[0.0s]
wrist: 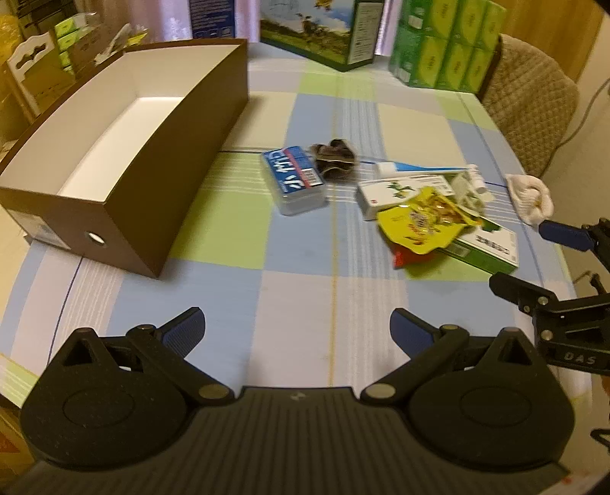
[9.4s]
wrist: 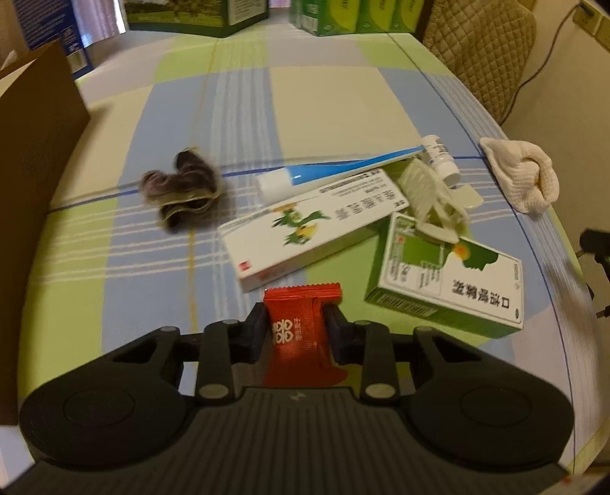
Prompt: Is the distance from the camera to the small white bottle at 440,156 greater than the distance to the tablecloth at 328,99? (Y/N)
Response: N.

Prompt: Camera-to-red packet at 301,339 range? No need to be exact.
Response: 0.14 meters.

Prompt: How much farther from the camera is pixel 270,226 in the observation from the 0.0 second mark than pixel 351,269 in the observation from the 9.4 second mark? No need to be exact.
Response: 0.12 meters.

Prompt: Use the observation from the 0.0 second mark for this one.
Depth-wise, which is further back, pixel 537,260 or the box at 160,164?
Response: Pixel 537,260.

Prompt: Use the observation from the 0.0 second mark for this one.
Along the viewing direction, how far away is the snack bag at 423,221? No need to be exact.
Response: 0.28 meters.

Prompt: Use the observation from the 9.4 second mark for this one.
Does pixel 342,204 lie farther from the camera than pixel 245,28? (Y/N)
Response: N.

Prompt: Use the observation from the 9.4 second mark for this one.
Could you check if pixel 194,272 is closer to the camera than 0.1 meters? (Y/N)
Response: N.

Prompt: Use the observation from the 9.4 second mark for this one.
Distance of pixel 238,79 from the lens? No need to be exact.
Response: 0.29 meters.

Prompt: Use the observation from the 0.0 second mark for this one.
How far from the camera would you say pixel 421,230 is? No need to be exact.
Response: 0.27 meters.

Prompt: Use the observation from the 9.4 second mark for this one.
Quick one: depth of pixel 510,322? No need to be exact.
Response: 0.14 meters.

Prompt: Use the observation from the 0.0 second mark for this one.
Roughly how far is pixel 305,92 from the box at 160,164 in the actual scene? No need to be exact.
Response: 0.34 meters.

